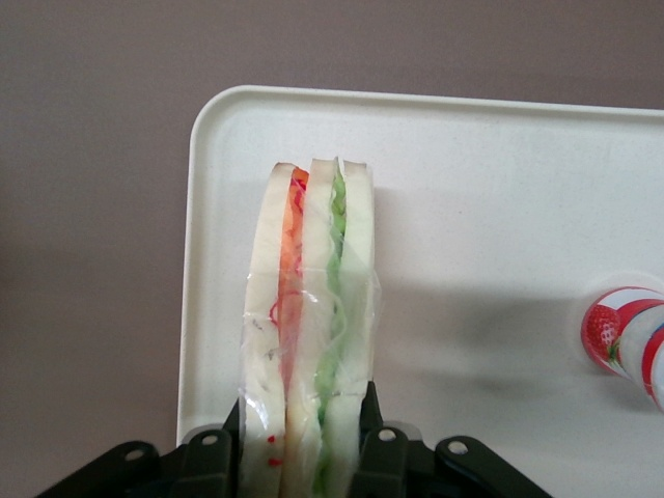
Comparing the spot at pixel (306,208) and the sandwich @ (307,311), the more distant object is the spot at pixel (306,208).
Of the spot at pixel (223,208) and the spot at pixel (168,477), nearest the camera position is the spot at pixel (168,477).
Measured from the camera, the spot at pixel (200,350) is 25cm away.
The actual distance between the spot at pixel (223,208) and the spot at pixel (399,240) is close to 11cm.
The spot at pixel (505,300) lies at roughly 22cm from the camera.
